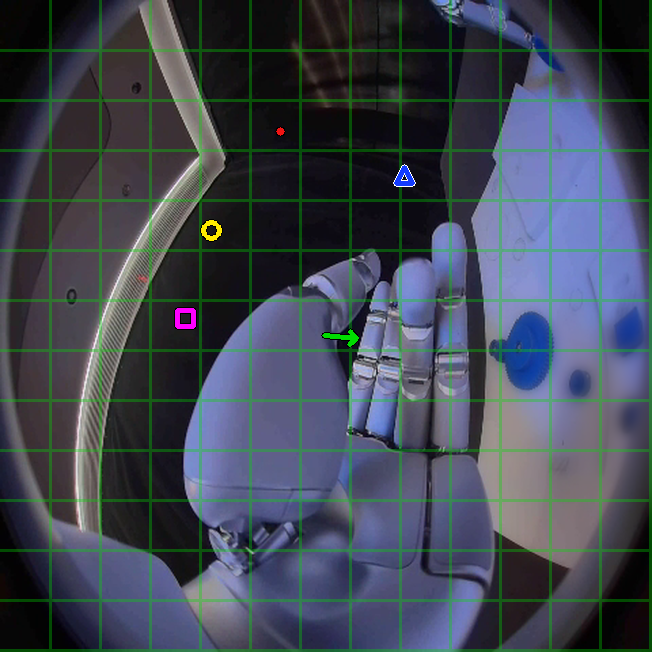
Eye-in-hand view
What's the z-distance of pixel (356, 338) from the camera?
60.1 centimetres.
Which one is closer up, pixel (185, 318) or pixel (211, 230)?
Pixel (185, 318).
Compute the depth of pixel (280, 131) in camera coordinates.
92.3 centimetres.
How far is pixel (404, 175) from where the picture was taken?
79.3 centimetres.
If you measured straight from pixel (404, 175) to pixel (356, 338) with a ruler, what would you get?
75.3 centimetres.
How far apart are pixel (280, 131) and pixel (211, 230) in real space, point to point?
68.1 centimetres.
